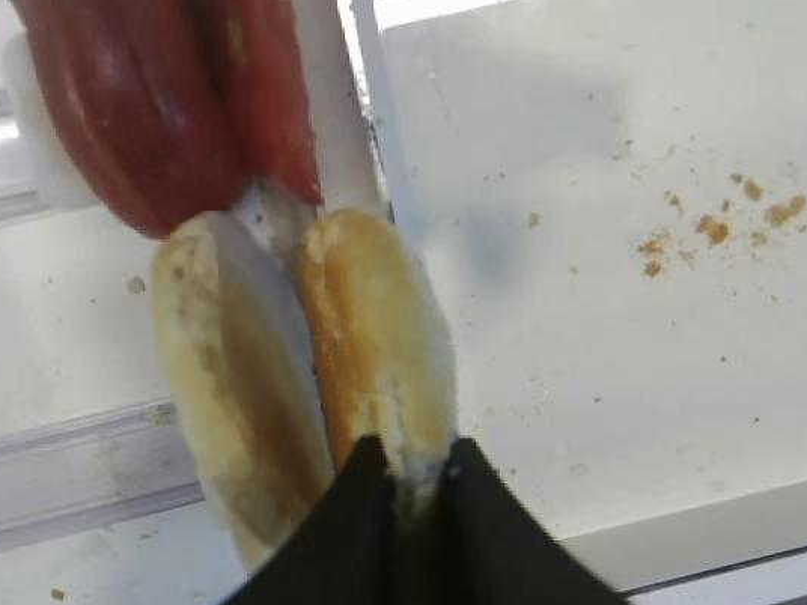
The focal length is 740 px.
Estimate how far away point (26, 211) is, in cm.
22.1
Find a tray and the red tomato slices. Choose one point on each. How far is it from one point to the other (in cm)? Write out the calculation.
Tray: pixel (714, 515), depth ≈ 26.0 cm
Red tomato slices: pixel (155, 101), depth ≈ 16.6 cm
Offset across the image ≈ 20.1 cm
Depth offset = 26.0 - 16.6 = 9.4 cm
Total distance = √(offset across the image² + depth offset²) = √(20.1² + 9.4²) = 22.2 cm
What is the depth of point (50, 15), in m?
0.157
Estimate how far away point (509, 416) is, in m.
0.248
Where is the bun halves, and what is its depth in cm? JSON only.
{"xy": [377, 337], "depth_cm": 10.7}
